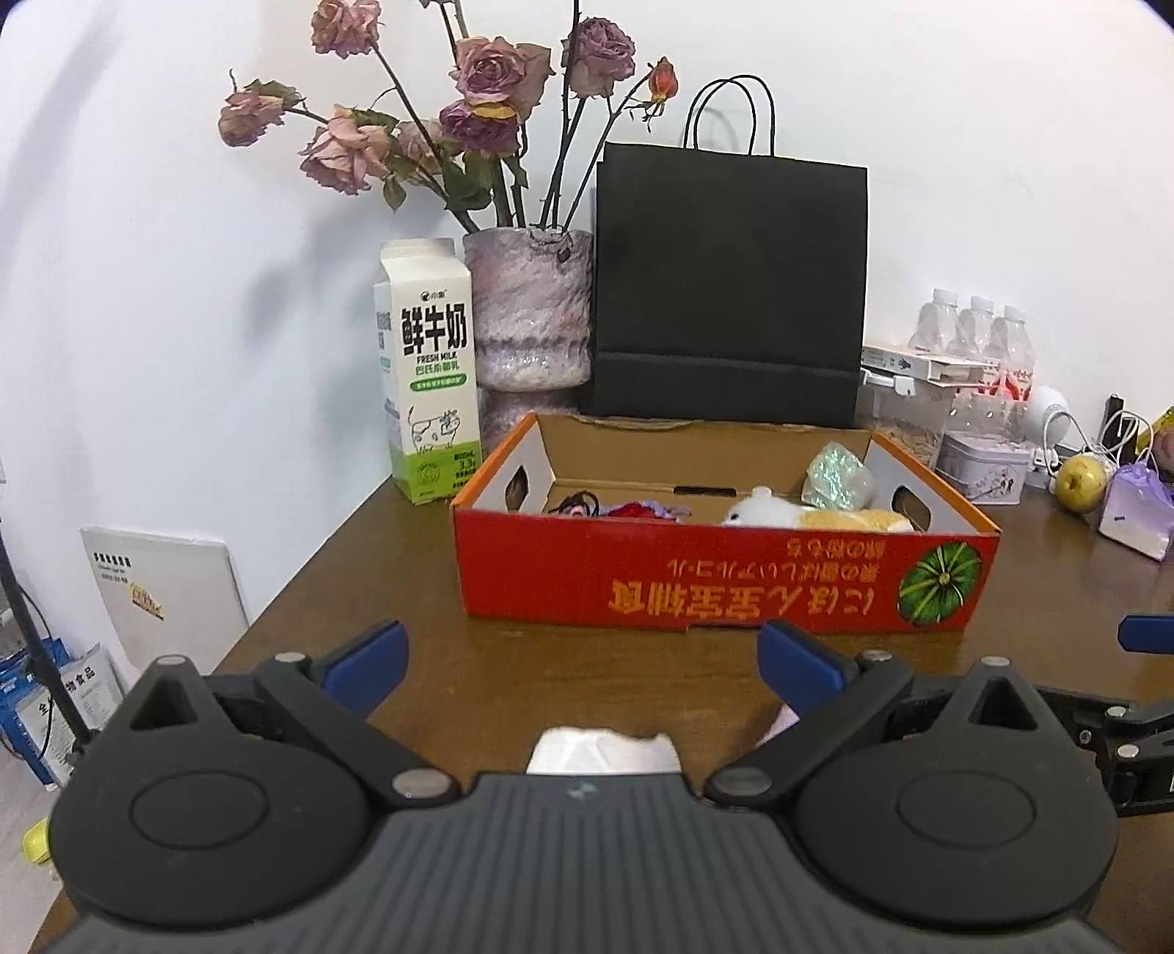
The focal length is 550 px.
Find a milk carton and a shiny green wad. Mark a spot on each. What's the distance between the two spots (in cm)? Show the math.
Milk carton: at (430, 382), depth ≈ 44.7 cm
Shiny green wad: at (837, 478), depth ≈ 42.7 cm
Difference in the image plane ≈ 35.3 cm
Depth difference = 44.7 − 42.7 = 2.0 cm
Distance = √(difference in the image plane² + depth difference²) = √(35.3² + 2.0²) = 35.4 cm
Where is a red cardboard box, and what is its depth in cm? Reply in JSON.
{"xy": [723, 580], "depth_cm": 28.7}
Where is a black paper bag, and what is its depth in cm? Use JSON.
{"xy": [727, 294], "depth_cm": 46.1}
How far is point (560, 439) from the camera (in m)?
0.503
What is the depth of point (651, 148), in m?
0.423
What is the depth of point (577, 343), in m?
0.487
